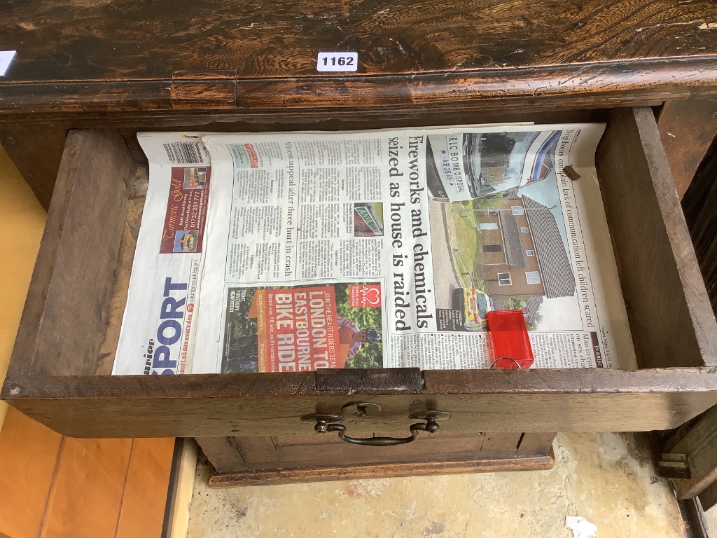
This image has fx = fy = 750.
Input: Estimate depth: the brass drawer pull at pixel (x=376, y=441). (Unit: cm) Number only.
Output: 61.0
Input: What depth does the camera see the red plastic object at pixel (x=510, y=340) at, in cm? Number only.
Output: 64.2
Input: So how far away from us is point (x=116, y=307) in this picture, in cm? Number only.
Output: 66.3
Input: Depth reading at point (x=571, y=12), in cm? Number only.
Output: 60.7
Input: Depth reading at point (x=428, y=347), in cm? Number only.
Output: 64.3
Input: Let me know whether point (x=145, y=228) is farther from the camera than 40 cm. Write 1 for yes and 0 for no.
Output: 1
